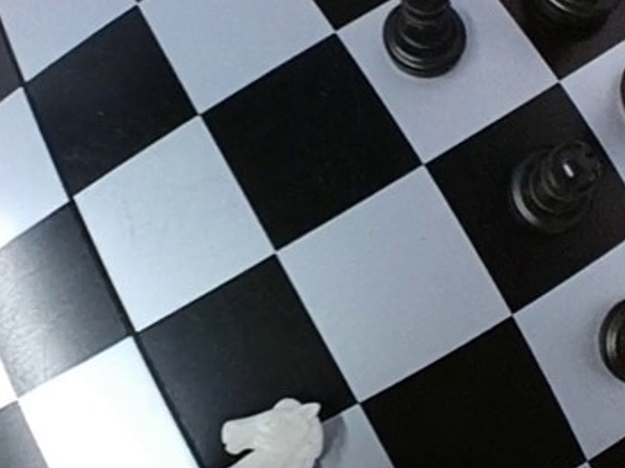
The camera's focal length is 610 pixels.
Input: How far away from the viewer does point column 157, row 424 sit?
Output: 112mm
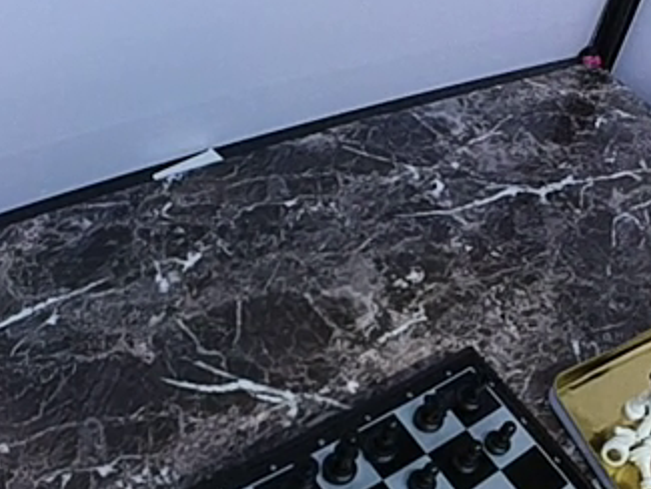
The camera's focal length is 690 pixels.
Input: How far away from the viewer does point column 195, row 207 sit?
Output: 504mm
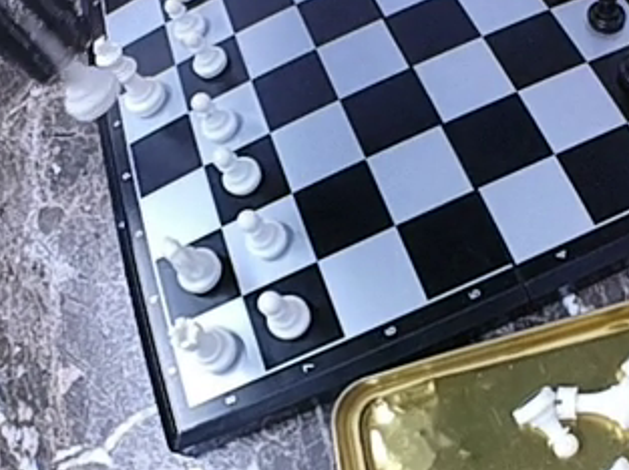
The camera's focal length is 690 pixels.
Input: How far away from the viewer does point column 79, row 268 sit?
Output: 311mm
